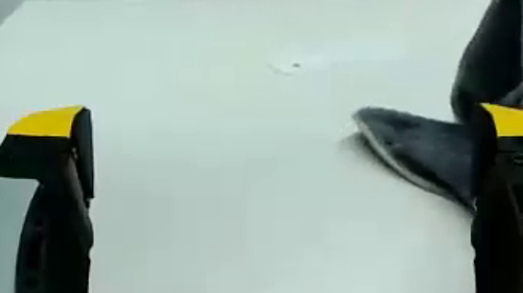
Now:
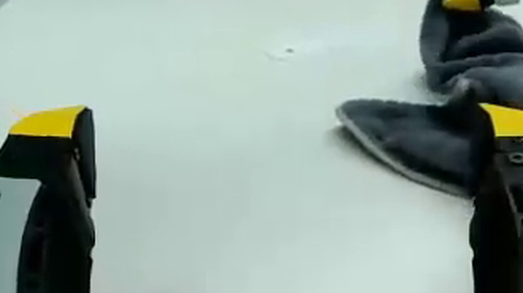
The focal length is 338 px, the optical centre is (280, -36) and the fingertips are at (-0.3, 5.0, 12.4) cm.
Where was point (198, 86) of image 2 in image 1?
[207, 98]
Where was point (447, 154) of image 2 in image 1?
[454, 163]
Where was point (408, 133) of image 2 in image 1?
[418, 142]
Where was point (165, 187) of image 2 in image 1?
[172, 193]
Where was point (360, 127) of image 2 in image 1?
[373, 133]
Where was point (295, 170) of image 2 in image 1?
[306, 177]
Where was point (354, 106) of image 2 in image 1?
[369, 113]
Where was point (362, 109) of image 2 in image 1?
[376, 116]
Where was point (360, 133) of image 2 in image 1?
[373, 139]
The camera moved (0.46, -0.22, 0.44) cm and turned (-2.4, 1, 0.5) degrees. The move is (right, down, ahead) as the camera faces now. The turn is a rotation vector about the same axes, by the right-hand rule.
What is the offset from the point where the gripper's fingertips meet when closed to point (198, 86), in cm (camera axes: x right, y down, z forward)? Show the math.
In image 1: (207, 98)
Lens distortion: too large to triangulate
Depth by eye: about 34.7 cm
Right of the camera: about -9.0 cm
Down from the camera: about 13.4 cm
Offset = (right, down, depth) - fingertips = (-9.0, 13.4, 34.7) - (-0.3, 5.0, 12.4) = (-8.7, 8.4, 22.3) cm
Would closing now pinch that exact spot? no
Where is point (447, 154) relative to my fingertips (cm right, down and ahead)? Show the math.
In image 1: (454, 163)
Lens distortion: too large to triangulate
Depth by eye: about 19.3 cm
Right of the camera: about 12.1 cm
Down from the camera: about 13.7 cm
Offset = (right, down, depth) - fingertips = (12.1, 13.7, 19.3) - (-0.3, 5.0, 12.4) = (12.4, 8.7, 6.9) cm
Would closing now pinch that exact spot? no
